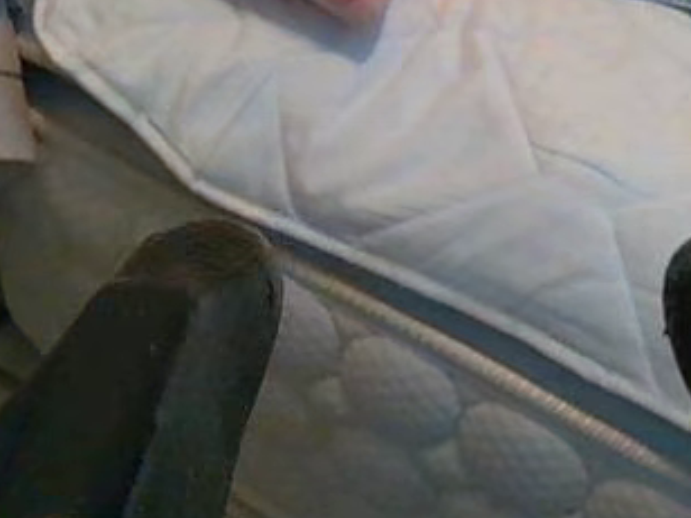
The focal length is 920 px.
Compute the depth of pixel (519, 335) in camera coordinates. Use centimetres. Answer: 41.4
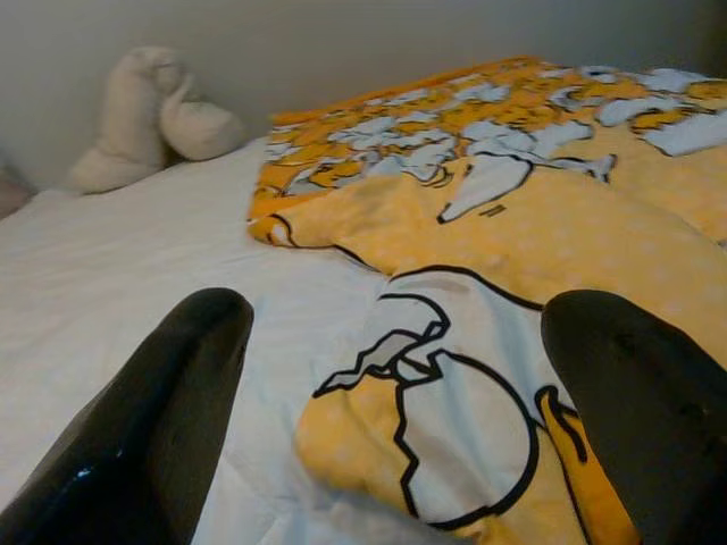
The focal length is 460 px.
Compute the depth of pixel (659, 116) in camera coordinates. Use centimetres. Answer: 61.9
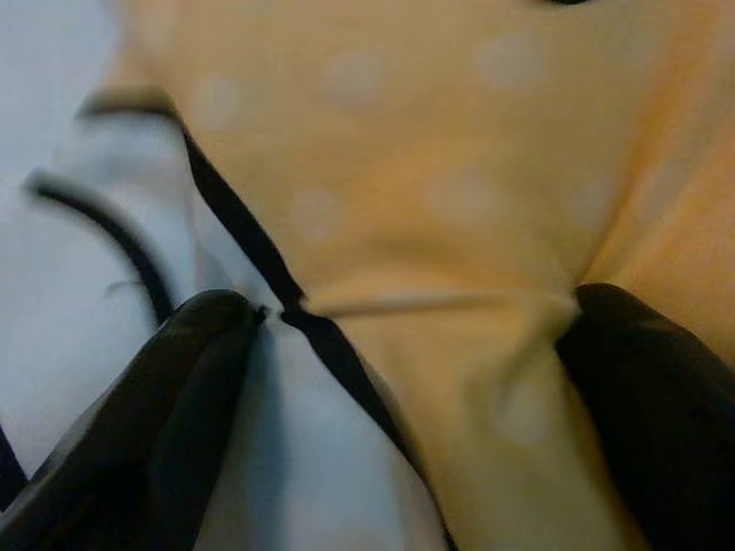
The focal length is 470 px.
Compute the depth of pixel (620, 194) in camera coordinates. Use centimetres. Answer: 9.1
